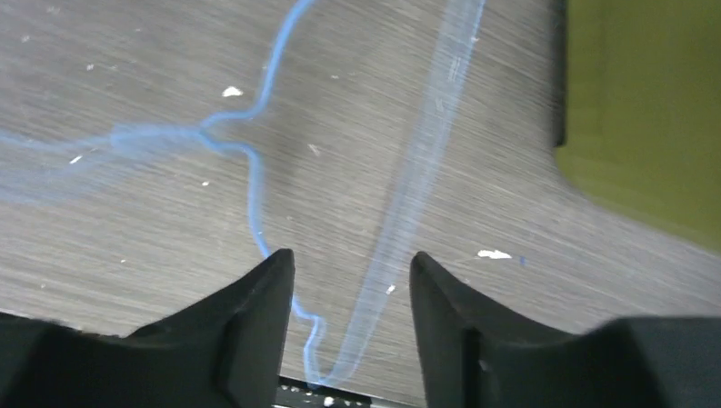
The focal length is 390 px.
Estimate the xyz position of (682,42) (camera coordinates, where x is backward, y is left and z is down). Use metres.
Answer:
(-0.187, -0.152, -0.076)

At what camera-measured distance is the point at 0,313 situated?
0.843 feet

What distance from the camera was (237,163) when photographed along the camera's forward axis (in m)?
0.266

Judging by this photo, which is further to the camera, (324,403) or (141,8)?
(324,403)

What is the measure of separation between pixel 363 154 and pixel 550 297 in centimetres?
21.2

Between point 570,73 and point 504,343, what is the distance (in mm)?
267

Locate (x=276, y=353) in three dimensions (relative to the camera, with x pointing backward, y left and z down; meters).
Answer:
(-0.118, 0.025, 0.045)

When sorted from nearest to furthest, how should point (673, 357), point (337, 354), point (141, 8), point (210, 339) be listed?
point (673, 357), point (210, 339), point (141, 8), point (337, 354)

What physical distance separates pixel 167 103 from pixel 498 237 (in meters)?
0.262

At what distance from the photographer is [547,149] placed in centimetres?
31.0

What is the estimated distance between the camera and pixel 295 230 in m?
0.285

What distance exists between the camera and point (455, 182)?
0.301 meters

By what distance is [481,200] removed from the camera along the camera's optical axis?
0.309 meters

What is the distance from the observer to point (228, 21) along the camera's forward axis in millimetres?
245

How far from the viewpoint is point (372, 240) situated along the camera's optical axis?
0.298 meters

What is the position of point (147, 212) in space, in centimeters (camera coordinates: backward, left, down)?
(-26.1, 14.3, 0.6)

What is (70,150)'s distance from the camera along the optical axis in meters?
0.243

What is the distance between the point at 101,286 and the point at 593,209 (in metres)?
0.385

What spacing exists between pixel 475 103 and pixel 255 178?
0.167m

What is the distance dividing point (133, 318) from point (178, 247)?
2.47 inches

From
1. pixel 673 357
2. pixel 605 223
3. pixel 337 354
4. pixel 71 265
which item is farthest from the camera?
pixel 605 223

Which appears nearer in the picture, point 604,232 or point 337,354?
point 337,354
